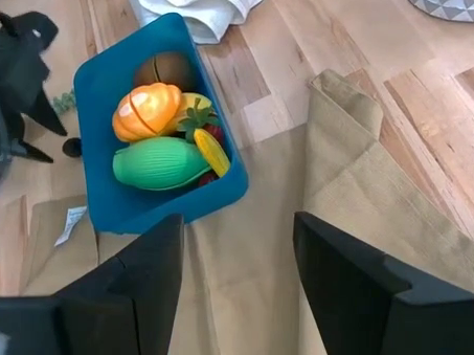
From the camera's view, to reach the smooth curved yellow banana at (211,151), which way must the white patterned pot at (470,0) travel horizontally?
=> left
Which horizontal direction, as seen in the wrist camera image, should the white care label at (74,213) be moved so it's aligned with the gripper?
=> right
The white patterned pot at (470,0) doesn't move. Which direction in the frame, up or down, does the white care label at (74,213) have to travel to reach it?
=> up
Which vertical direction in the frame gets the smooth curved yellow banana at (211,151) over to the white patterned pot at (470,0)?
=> up
